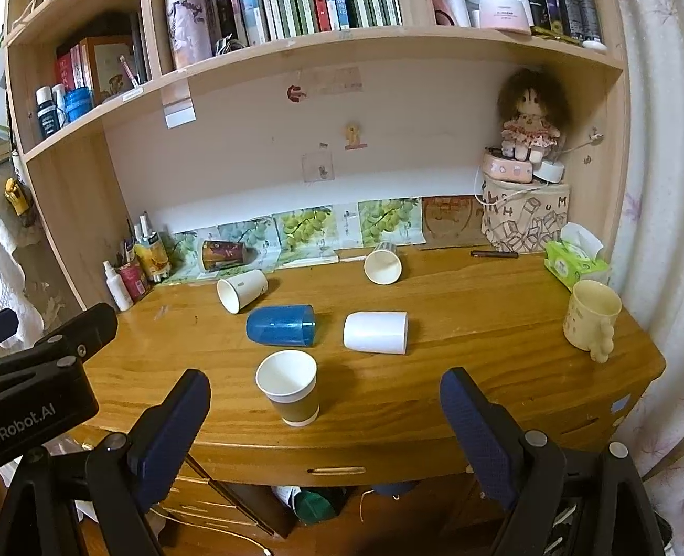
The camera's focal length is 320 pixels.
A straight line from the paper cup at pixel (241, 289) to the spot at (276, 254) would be 9.3 inches long.
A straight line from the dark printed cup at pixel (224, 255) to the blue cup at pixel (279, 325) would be 13.5 inches long.
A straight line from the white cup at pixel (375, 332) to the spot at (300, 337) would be 4.5 inches long.
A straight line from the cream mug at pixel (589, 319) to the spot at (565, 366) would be 3.2 inches long.
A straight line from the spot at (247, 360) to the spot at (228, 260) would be 13.0 inches long.
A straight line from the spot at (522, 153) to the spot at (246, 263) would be 27.7 inches long.
